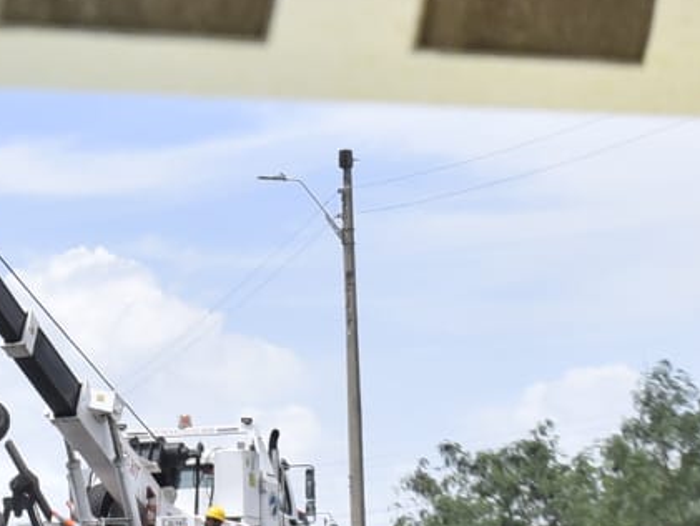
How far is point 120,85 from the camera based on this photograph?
2.56 m

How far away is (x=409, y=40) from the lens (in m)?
2.77

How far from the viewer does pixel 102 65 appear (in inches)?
100

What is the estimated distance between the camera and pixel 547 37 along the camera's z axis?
9.49 feet

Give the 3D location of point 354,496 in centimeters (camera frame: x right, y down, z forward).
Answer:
(8, 453, 3862)

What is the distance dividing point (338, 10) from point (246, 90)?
18cm

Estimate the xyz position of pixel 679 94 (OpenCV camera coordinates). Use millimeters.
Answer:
(498, -257, 3040)

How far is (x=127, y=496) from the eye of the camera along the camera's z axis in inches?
835

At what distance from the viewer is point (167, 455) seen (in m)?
24.1

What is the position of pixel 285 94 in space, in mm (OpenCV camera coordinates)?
(-89, -230, 2688)

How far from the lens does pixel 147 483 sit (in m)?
22.1

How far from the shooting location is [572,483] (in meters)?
76.9

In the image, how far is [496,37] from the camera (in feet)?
9.31
